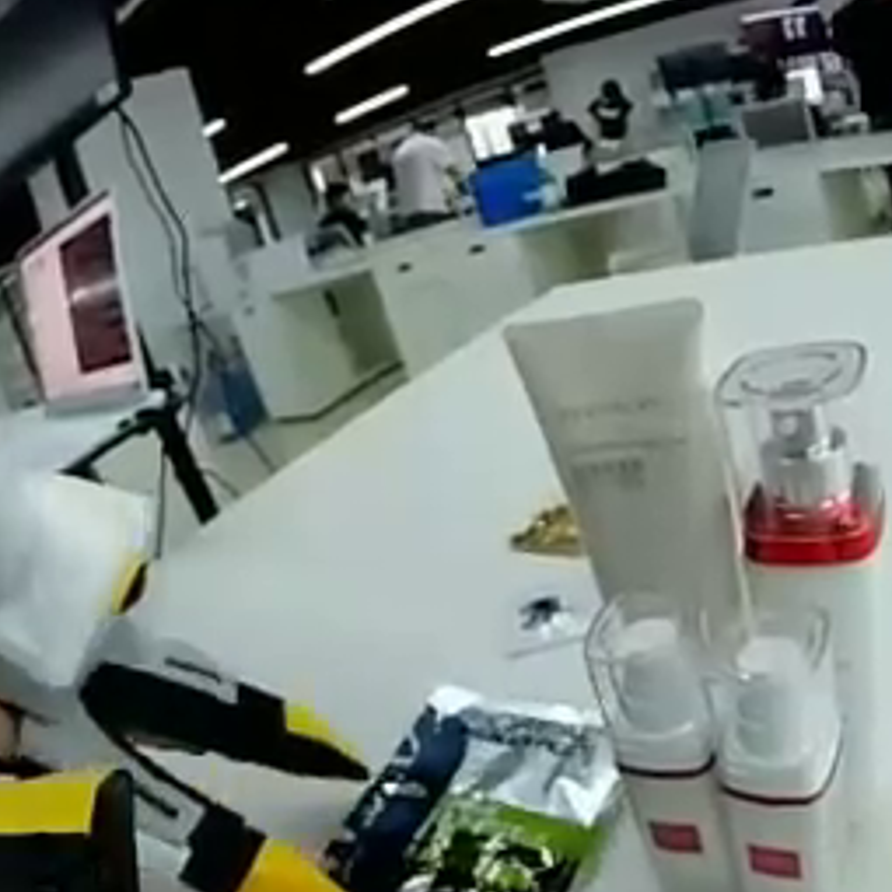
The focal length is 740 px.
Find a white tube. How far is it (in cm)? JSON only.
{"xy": [610, 379], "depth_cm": 20.5}
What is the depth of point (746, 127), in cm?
366.1
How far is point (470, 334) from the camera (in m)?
3.007
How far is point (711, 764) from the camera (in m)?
0.176
